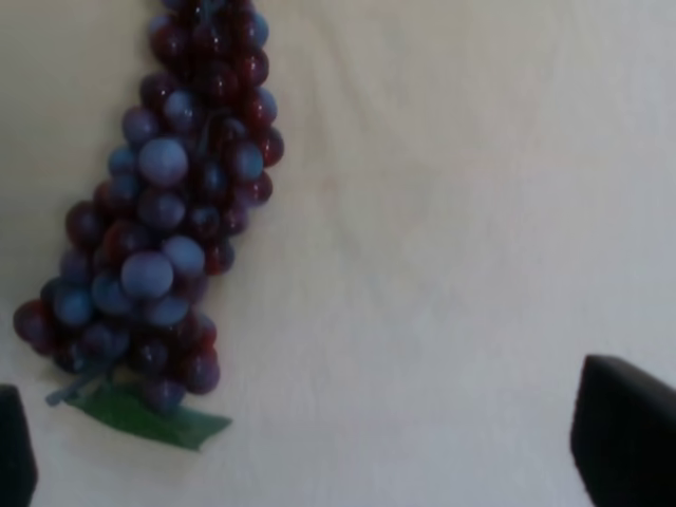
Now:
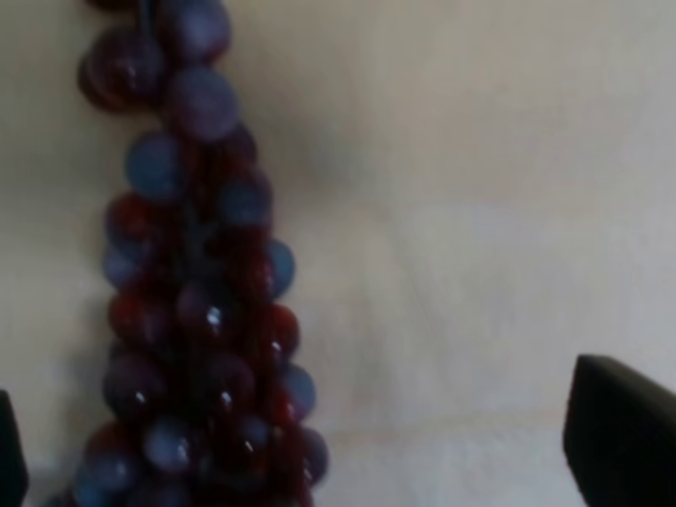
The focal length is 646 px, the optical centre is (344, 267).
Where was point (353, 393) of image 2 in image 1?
[299, 152]
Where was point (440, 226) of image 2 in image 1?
[359, 37]
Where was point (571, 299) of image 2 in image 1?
[447, 91]
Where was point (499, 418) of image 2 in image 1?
[402, 176]
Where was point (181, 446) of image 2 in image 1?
[180, 113]
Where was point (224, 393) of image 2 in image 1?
[211, 83]
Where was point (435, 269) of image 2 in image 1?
[356, 66]
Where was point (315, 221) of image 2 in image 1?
[277, 29]
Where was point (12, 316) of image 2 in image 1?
[69, 81]
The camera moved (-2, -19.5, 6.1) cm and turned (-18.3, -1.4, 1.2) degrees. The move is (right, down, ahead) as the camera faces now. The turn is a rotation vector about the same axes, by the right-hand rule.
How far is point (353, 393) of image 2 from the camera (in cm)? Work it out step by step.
In image 1: (299, 152)
Lens distortion: small
Corrected for the turn = (299, 152) rotated by (18.3, 1.4, -1.2) degrees = (306, -81)
Parallax in y = -81 - 393 = -474 px
Pixels from centre = -81 - 267 = -348 px
Depth = (focal length × move down - pixels from centre × move ahead) / parallax = (646 × (-19.5) - (-348) × 6.1) / (-474) = (-12597 - (-2122.8)) / (-474) = -10474.2 / (-474) = 22.1 cm
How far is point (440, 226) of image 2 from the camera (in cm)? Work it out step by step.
In image 1: (359, 37)
Lens distortion: small
Corrected for the turn = (359, 37) rotated by (18.3, 1.4, -1.2) degrees = (371, -237)
Parallax in y = -237 - 226 = -463 px
Pixels from centre = -237 - 267 = -504 px
Depth = (focal length × move down - pixels from centre × move ahead) / parallax = (646 × (-19.5) - (-504) × 6.1) / (-463) = (-12597 - (-3074.4)) / (-463) = -9522.6 / (-463) = 20.6 cm
